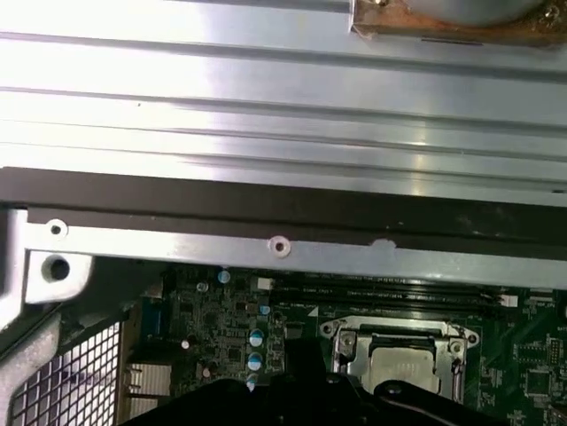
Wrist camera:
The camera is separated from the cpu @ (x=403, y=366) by 0.22 m.
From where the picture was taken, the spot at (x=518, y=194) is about 0.26 m away.
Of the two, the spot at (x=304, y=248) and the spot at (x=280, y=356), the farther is the spot at (x=280, y=356).
